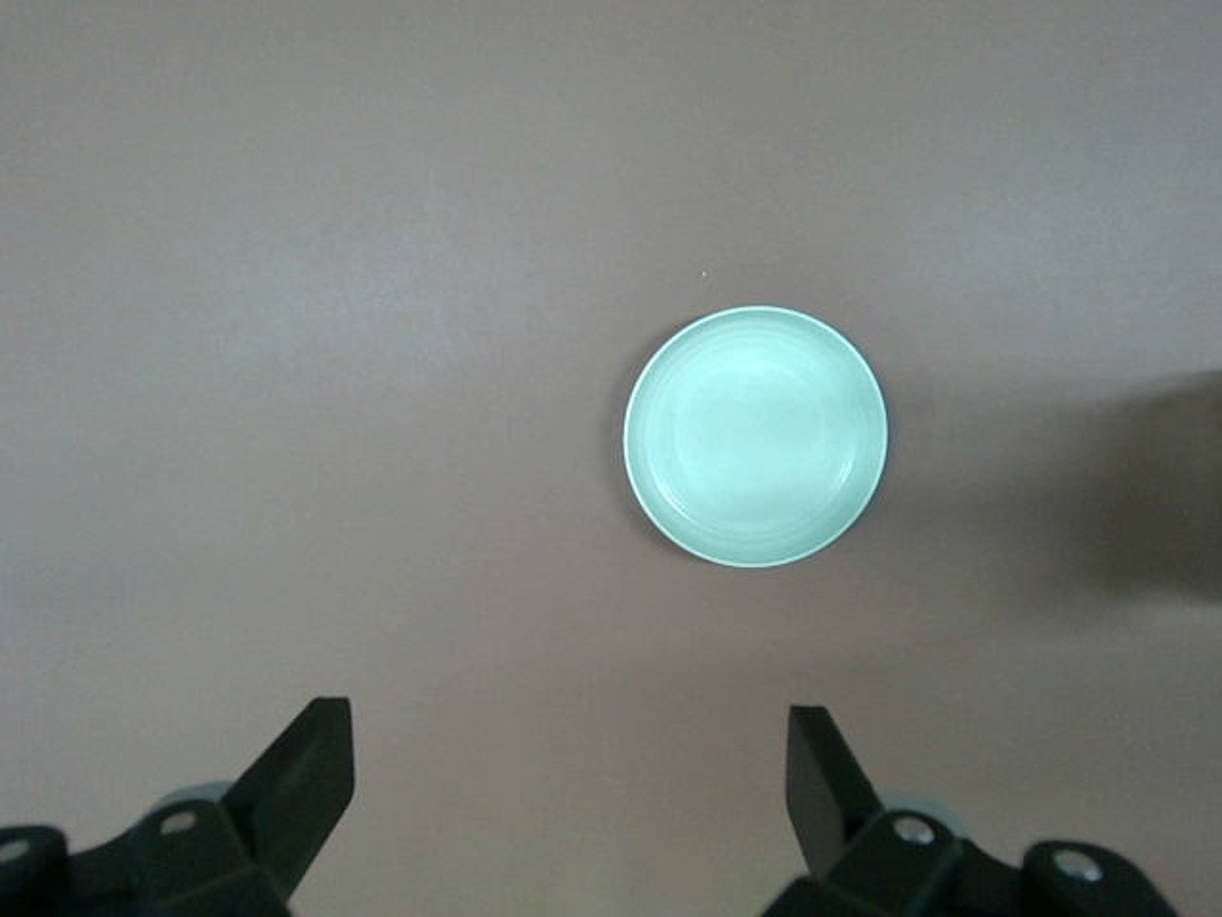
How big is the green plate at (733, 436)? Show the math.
Actual size: about 18.4 cm
Opposite edges: (625, 436), (886, 436)
Apparent size = 886 - 625 = 261 px
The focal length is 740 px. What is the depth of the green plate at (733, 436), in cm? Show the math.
Depth = focal length * actual size / apparent size = 740 * 18.4 / 261 = 52.2 cm
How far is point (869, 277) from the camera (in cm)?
52.1
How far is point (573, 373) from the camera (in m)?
0.54
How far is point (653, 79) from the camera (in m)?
0.51
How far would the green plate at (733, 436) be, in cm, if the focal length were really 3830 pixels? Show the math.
Depth = focal length * actual size / apparent size = 3830 * 18.4 / 261 = 270.0 cm
